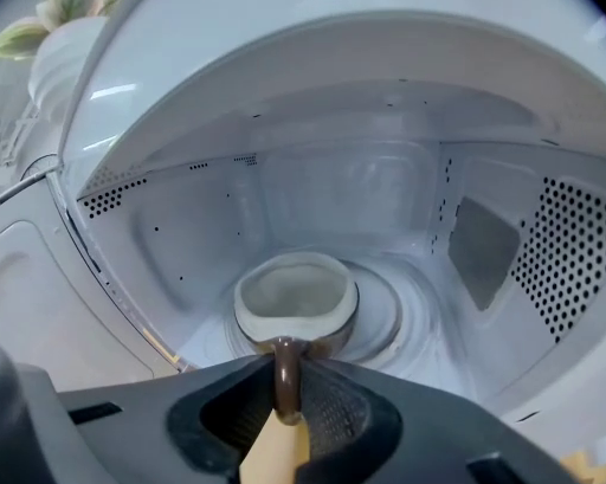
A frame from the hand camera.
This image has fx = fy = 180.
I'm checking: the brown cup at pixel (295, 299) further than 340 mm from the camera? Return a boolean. False
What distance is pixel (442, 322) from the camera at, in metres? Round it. Roughly 0.15 m from the viewpoint.
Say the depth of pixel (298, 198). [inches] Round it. Approximately 12 in.
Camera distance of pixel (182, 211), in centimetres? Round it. Maybe 17 cm.
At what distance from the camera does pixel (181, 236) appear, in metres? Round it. 0.17 m, roughly.
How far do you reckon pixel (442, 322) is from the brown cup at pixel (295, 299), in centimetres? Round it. My estimate is 16 cm.
